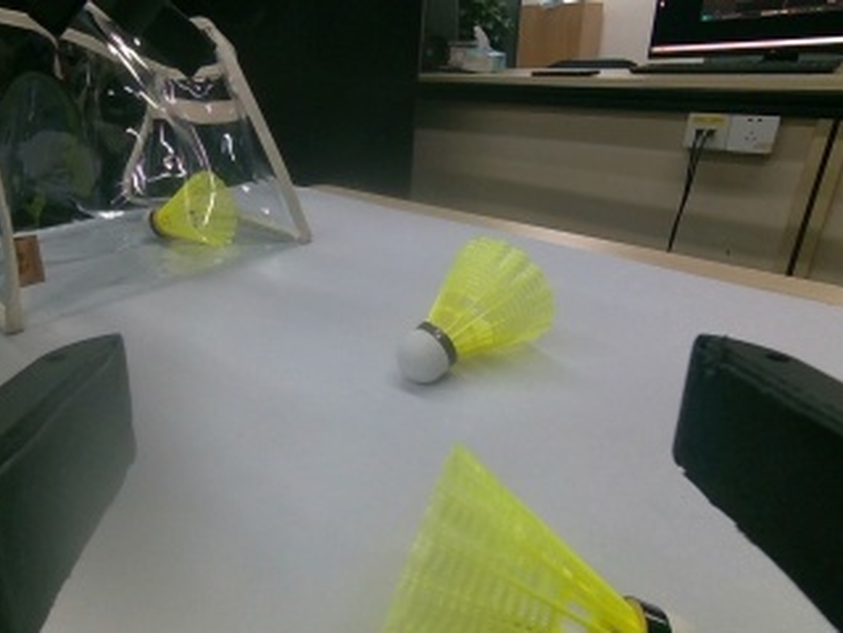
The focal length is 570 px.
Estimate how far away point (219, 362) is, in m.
0.31
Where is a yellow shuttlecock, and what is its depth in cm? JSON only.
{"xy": [196, 217], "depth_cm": 48.2}
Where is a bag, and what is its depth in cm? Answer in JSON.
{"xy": [114, 191], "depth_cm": 45.4}
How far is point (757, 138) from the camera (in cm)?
106.2
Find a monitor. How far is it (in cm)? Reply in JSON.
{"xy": [775, 30], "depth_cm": 124.6}
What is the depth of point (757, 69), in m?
1.11
